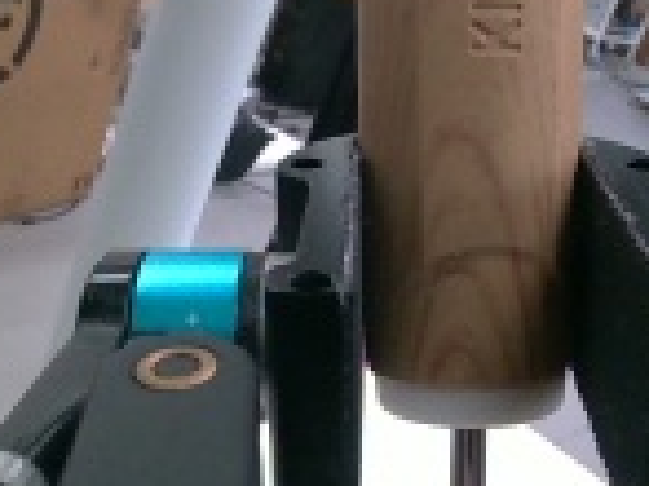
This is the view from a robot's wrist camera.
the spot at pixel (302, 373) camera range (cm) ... 8.1
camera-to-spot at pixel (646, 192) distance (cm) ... 9.2
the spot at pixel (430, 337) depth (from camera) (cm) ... 10.0
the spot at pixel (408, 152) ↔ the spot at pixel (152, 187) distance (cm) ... 8.1
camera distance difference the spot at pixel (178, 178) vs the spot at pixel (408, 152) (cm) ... 7.1
